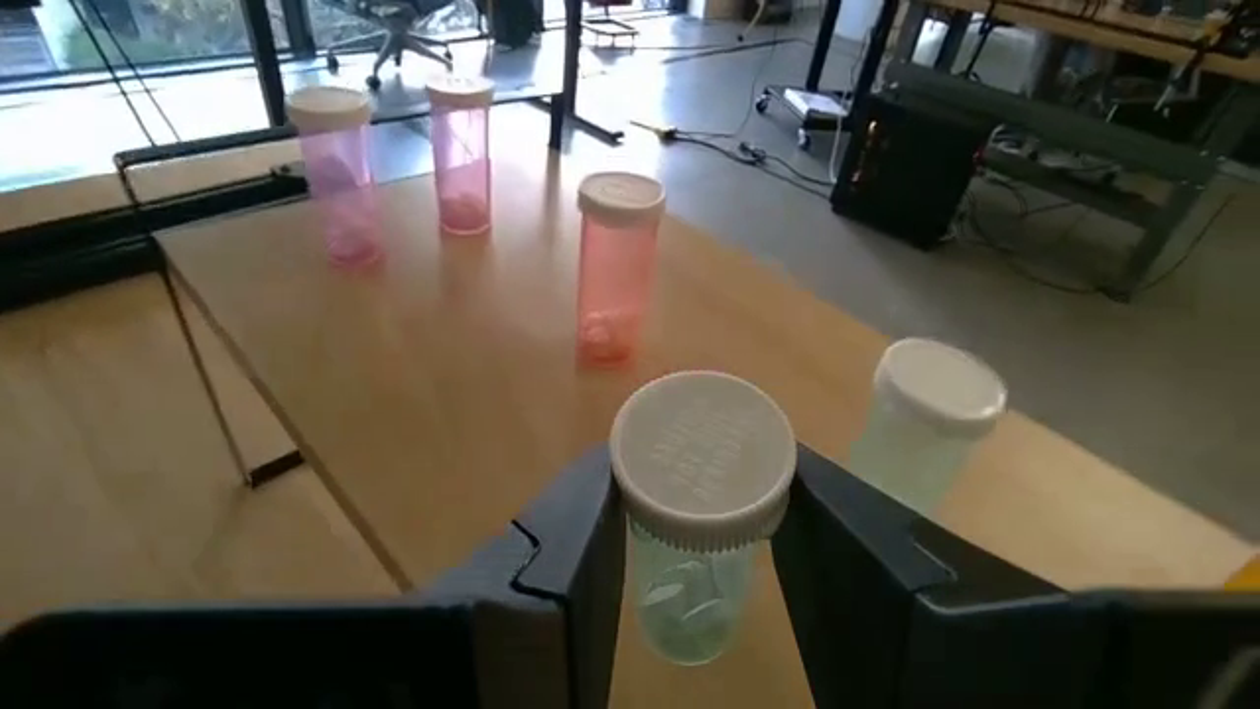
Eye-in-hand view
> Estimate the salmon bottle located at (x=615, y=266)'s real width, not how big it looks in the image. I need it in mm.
About 24 millimeters
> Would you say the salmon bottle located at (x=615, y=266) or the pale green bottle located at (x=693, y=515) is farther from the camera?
The salmon bottle
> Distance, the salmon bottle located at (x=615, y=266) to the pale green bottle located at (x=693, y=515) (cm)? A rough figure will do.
About 13 centimeters
